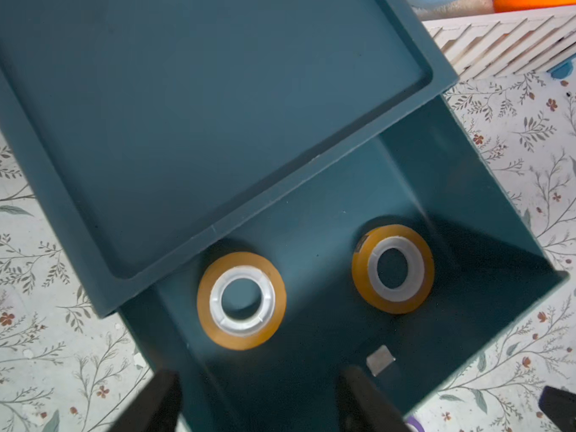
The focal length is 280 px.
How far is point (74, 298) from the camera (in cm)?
31.4
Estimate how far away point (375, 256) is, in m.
0.193
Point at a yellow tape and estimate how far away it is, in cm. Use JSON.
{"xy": [396, 307], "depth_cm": 19.0}
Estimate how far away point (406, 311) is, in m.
0.191
